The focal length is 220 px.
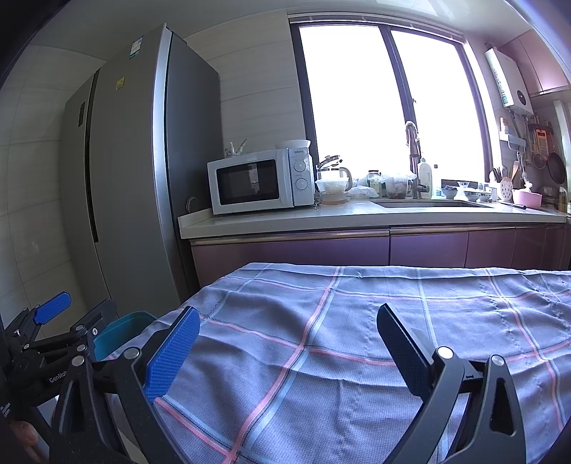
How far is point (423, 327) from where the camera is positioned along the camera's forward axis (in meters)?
0.24

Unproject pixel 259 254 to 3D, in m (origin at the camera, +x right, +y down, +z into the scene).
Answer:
(-0.093, 0.024, 0.734)

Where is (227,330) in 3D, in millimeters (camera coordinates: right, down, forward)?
(-85, 117, 287)

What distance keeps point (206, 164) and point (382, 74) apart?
1262mm

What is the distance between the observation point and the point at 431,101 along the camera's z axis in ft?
3.31

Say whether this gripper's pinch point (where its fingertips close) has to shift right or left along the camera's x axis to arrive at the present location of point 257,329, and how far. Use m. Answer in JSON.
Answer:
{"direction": "left", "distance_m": 0.042}

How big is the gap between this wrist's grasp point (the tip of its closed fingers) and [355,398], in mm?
127

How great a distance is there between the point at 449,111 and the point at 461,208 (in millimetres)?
984

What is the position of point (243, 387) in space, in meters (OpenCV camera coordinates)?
(-0.045, 0.142, 0.187)

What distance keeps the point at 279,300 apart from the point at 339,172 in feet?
3.04

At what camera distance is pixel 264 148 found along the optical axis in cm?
116.5

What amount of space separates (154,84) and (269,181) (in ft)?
2.07

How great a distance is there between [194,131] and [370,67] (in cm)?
119.0

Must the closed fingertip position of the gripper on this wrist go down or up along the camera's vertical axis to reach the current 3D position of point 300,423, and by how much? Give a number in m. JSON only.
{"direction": "down", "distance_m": 0.116}

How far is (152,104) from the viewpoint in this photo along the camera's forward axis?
21.68 inches

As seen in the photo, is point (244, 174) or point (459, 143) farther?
point (459, 143)

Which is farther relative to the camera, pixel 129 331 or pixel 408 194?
pixel 408 194

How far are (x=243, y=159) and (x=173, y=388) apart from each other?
84.7 centimetres

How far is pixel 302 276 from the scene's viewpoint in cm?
44.1

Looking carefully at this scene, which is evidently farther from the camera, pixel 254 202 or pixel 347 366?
pixel 254 202

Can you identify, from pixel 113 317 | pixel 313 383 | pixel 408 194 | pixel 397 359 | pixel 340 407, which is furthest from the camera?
pixel 408 194

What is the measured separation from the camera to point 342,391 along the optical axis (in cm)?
17.3

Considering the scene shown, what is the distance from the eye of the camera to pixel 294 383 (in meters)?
0.19

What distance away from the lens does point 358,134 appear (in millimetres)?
1165

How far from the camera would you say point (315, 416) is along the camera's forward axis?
0.493ft

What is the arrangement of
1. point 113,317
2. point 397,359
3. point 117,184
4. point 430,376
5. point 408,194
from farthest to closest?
point 408,194 > point 117,184 > point 113,317 > point 397,359 > point 430,376

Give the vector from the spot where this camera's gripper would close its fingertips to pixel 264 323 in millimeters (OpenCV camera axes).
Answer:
(-33, 72, 171)
